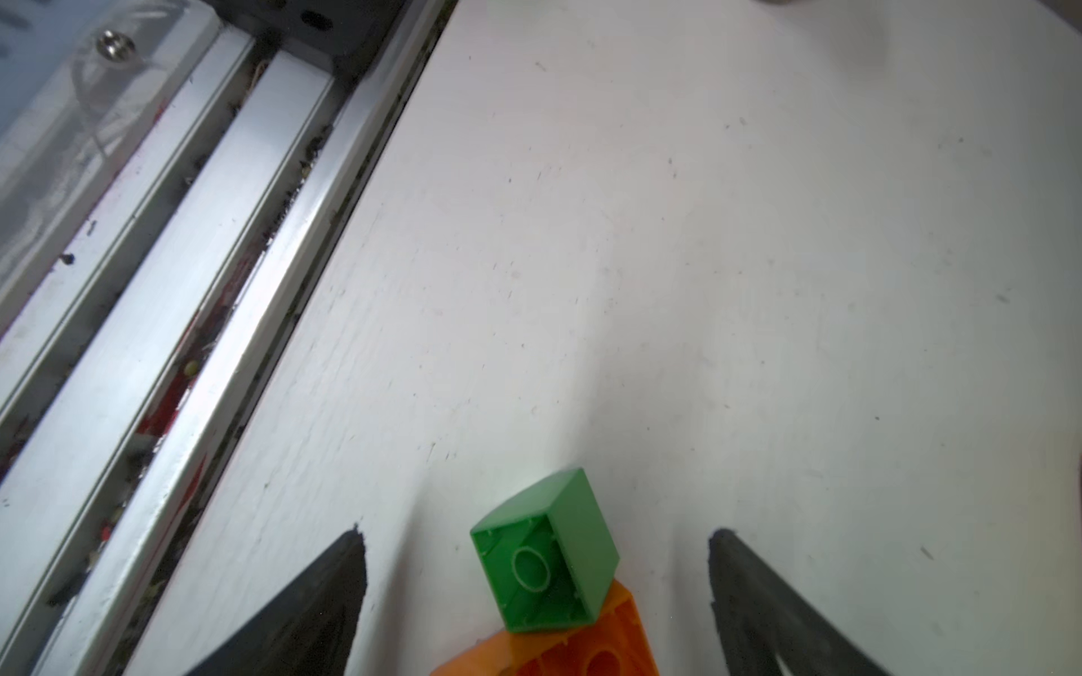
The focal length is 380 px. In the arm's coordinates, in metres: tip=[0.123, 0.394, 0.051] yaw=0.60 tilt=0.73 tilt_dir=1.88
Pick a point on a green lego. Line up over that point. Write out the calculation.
Green lego: pixel (542, 541)
Where the gripper would land: (516, 526)
Gap right in the picture ≈ 0.008 m
Gap up in the picture ≈ -0.004 m
Picture right, in the arm's axes = (cos(yaw), sin(yaw)) = (cos(0.60), sin(0.60)) = (0.825, 0.565)
Picture up, in the arm's axes = (-sin(yaw), cos(yaw)) = (-0.565, 0.825)
Move = gap right * picture right + gap up * picture up = 0.008 * (0.825, 0.565) + (-0.004) * (-0.565, 0.825) = (0.009, 0.001) m
Goal = tip + move = (0.123, 0.394) + (0.009, 0.001) = (0.132, 0.395) m
Length of the move = sqrt(0.009^2 + 0.001^2) = 0.009 m
Lined up to begin with (within 0.02 m)? 0.009 < 0.02, so yes
